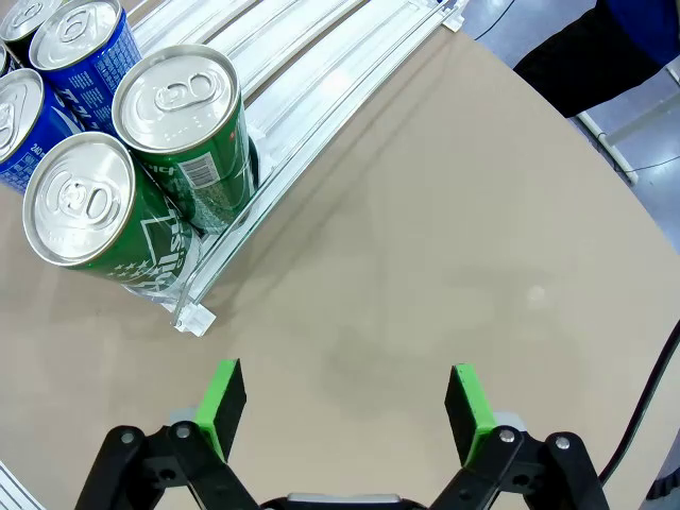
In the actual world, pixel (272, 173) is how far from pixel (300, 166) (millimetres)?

22 millimetres

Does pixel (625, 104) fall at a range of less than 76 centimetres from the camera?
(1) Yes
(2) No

(2) No

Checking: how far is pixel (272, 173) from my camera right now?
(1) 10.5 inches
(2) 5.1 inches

(1) 10.5 inches

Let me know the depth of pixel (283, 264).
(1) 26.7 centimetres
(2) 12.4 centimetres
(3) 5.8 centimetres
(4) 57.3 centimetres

(1) 26.7 centimetres

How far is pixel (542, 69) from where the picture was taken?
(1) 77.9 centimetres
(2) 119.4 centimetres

(1) 77.9 centimetres

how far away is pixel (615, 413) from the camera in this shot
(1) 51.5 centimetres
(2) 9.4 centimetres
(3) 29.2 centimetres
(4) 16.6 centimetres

(3) 29.2 centimetres

